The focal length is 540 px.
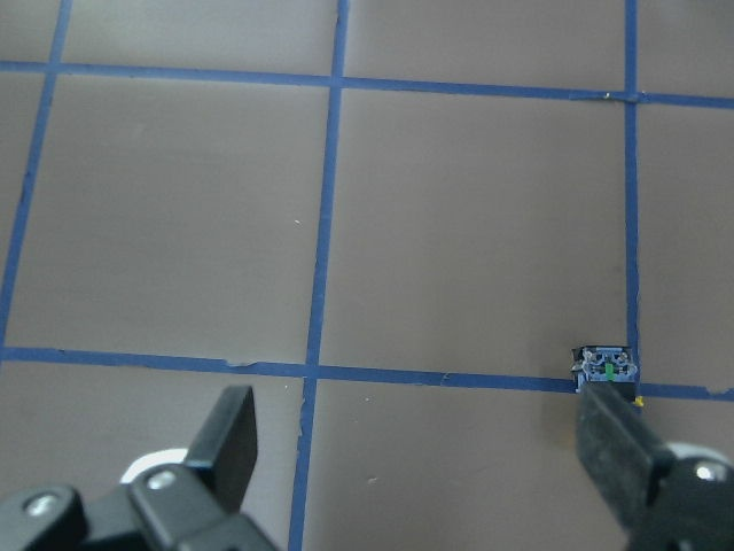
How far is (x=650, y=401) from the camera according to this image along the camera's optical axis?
1.292ft

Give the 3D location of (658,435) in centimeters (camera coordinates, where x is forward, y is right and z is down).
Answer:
(38.9, 20.6, 11.8)

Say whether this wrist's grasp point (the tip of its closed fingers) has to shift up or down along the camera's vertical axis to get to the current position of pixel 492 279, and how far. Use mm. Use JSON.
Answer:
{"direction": "up", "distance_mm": 34}

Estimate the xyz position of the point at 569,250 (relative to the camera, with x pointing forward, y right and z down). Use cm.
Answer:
(41.3, 14.9, -1.8)

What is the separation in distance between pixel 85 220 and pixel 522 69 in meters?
0.370

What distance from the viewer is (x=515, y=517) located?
0.379 m

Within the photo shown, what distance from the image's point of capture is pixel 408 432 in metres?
0.389

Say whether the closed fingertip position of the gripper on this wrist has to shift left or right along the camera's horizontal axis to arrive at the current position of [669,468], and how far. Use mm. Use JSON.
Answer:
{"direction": "right", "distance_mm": 47}

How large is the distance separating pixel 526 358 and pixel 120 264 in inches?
12.44

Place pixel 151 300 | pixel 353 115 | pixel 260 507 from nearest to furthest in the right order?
pixel 260 507, pixel 151 300, pixel 353 115

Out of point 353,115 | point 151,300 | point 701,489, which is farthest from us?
point 353,115

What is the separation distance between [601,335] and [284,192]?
265mm

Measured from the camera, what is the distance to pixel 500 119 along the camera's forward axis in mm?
432

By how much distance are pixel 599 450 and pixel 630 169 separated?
0.352 metres

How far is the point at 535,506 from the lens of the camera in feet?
1.246

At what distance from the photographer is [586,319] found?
404mm

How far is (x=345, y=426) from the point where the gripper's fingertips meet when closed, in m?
0.244

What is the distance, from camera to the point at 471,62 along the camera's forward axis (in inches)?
17.38

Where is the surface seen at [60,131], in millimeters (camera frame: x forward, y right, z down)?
(431, -254, -114)

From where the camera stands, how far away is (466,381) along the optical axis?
0.396 meters

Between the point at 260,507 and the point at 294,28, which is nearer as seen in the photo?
the point at 260,507

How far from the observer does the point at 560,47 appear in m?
0.444

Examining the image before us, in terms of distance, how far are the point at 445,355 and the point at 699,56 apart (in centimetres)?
32.6

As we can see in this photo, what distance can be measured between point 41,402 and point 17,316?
6.8cm

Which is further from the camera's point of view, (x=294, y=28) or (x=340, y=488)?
(x=294, y=28)

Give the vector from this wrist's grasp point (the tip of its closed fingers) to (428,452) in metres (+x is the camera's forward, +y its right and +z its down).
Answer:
(0.228, 0.026, 0.091)
